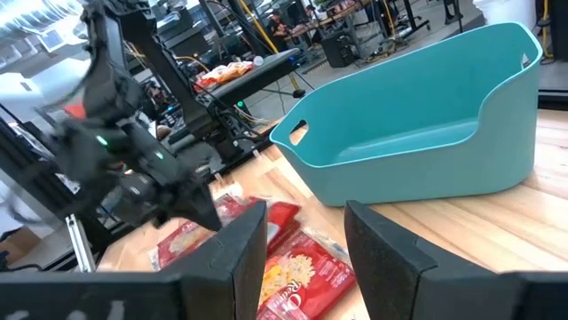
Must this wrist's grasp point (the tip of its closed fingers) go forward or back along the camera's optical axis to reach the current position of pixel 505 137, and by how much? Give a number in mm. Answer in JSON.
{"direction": "forward", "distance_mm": 134}

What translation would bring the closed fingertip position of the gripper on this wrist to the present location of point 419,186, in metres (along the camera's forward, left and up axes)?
(0.195, -0.138, -0.009)

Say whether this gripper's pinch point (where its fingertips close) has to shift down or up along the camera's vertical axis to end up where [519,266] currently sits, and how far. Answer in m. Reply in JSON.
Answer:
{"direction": "down", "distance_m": 0.066}

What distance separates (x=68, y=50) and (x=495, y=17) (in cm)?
557.5

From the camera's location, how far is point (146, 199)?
37.1cm

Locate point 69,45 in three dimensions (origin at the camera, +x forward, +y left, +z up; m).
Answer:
(4.470, 3.304, 1.807)

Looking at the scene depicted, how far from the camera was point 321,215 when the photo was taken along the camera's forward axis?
0.40 m

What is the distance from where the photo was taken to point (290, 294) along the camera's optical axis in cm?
30.4

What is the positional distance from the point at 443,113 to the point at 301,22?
4.65m

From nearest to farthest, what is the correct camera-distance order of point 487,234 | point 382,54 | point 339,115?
1. point 487,234
2. point 339,115
3. point 382,54

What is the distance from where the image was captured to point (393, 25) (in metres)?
4.78

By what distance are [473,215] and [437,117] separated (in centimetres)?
17.2

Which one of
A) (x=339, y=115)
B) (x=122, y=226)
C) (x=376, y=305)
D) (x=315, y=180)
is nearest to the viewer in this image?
(x=376, y=305)

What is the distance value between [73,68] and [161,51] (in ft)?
17.15

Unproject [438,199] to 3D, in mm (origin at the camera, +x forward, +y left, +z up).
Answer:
(321, -179, -44)

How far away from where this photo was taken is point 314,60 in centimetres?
526.3

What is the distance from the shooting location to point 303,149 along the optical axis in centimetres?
44.3

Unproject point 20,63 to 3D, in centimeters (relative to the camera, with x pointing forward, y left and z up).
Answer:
(433.9, 394.8, 148.1)

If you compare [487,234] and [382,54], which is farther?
[382,54]

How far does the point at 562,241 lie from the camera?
0.23 m

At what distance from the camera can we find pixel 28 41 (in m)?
4.29

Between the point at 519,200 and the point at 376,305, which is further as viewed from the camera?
the point at 519,200

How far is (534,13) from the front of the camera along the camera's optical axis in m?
2.26

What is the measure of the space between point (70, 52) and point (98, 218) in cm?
512.2

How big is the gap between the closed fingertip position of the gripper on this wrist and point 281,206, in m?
0.34

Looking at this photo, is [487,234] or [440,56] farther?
[440,56]

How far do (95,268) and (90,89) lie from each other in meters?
0.38
